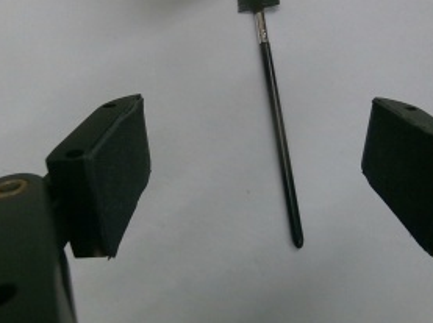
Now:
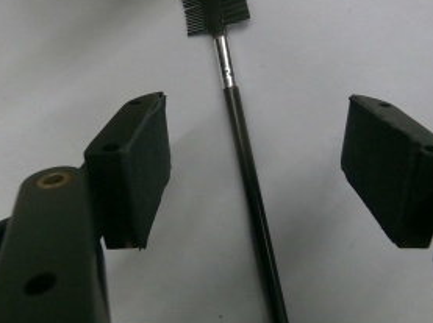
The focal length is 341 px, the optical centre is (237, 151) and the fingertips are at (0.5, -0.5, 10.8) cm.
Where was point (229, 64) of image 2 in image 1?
[264, 31]
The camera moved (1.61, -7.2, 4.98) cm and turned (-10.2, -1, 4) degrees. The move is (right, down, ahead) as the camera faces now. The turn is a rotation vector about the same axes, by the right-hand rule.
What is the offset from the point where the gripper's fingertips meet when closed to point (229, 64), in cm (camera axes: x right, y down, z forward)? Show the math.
In image 1: (264, 31)
Lens distortion: small
Without the rotation = (264, 31) rotated by (10.2, 1, -4) degrees = (261, -45)
Parallax in y = -45 - 64 = -109 px
Pixels from centre = -45 - 151 = -196 px
Depth = (focal length · move down - pixels from centre · move ahead) / parallax = (341 · (-7.2) - (-196) · 4.98) / (-109) = (-2455.2 - (-976.08)) / (-109) = -1479.12 / (-109) = 13.6 cm
Right of the camera = (x - centre x) · depth / focal length = (229 - 237) · 13.6 / 341 = -0.3 cm
Down from the camera = (y - centre y) · depth / focal length = (64 - 151) · 13.6 / 341 = -3.5 cm
Offset = (right, down, depth) - fingertips = (-0.3, -3.5, 13.6) - (0.5, -0.5, 10.8) = (-0.8, -3.0, 2.8) cm
Would closing now pinch that exact spot? no
